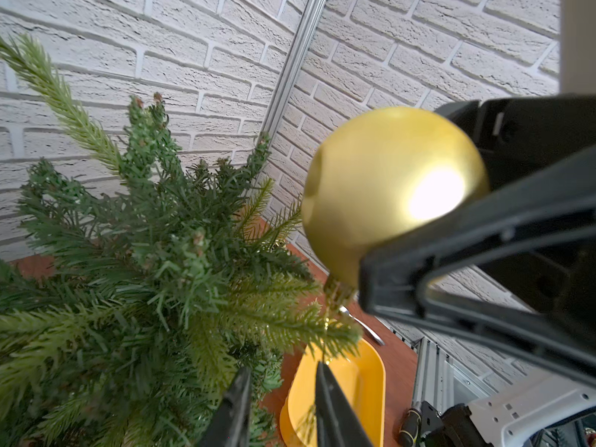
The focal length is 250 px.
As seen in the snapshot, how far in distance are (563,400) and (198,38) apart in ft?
2.600

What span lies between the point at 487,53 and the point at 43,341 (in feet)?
2.472

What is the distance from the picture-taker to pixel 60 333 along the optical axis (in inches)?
4.97

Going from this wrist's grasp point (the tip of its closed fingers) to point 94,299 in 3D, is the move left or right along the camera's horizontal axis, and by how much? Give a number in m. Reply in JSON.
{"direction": "left", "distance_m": 0.125}

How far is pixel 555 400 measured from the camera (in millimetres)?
338

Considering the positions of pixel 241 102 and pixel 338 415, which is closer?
pixel 338 415

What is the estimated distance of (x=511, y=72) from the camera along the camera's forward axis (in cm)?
52.0

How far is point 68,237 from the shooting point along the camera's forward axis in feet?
0.498

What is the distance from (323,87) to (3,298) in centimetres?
73.8

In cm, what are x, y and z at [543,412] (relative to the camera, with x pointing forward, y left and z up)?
(34.5, -32.7, -23.7)

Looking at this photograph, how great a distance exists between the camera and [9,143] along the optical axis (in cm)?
36.1

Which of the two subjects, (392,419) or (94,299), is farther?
(392,419)

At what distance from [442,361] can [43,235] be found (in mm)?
828

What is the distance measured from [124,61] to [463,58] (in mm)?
658

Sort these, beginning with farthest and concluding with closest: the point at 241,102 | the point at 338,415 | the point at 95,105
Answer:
the point at 241,102 → the point at 95,105 → the point at 338,415

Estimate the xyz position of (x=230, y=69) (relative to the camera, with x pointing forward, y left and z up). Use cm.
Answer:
(59.3, 16.1, 34.1)

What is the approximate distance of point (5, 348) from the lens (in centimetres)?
11.3

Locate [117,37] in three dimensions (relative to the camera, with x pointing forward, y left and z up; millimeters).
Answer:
(396, 293, 282)

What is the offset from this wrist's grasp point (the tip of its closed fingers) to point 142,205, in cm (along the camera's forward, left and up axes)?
(3.7, 7.9, 6.2)

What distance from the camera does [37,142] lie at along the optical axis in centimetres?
38.5

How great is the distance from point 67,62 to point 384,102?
2.070 ft

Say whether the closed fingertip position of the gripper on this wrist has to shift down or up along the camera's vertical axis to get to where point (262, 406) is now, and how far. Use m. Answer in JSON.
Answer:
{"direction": "down", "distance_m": 0.228}

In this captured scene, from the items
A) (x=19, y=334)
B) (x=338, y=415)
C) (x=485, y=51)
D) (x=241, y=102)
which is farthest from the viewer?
(x=241, y=102)

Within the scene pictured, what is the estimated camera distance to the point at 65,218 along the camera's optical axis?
0.513 feet

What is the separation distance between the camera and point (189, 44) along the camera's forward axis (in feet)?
1.602

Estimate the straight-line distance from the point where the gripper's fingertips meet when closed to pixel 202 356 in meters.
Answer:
0.058
